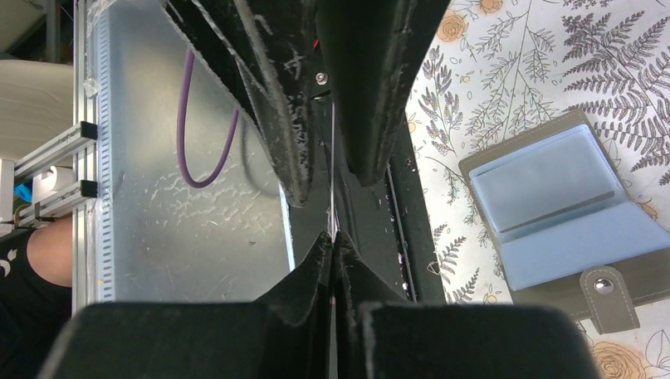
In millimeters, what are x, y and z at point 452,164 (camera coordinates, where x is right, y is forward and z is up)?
(108, 331, 23)

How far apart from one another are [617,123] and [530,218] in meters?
0.10

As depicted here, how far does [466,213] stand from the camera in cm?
31.9

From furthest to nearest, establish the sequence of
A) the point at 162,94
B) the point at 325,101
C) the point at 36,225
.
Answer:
the point at 36,225 → the point at 162,94 → the point at 325,101

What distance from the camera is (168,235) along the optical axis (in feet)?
1.66

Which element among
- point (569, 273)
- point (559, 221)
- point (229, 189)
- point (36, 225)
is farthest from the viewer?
point (36, 225)

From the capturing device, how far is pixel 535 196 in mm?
285

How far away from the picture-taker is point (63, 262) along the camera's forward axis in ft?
2.14

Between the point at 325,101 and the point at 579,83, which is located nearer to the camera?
the point at 579,83

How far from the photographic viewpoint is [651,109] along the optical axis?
265mm

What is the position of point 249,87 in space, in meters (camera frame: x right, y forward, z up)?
(-0.025, 0.104, 0.030)

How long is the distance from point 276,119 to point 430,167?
26.4 cm

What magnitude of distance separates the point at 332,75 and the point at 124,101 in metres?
0.61

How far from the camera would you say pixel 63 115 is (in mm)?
1196

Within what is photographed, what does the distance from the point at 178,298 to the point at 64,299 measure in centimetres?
38.8

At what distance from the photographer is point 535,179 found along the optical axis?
287mm

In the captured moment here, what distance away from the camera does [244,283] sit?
426 mm

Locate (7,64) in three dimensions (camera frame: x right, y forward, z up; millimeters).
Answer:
(-1032, 1127, 395)

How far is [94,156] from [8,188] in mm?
256

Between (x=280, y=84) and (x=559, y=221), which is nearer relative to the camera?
(x=280, y=84)

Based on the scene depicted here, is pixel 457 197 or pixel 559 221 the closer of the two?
pixel 559 221

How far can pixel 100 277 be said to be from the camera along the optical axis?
0.57 m

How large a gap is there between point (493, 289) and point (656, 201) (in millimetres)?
133
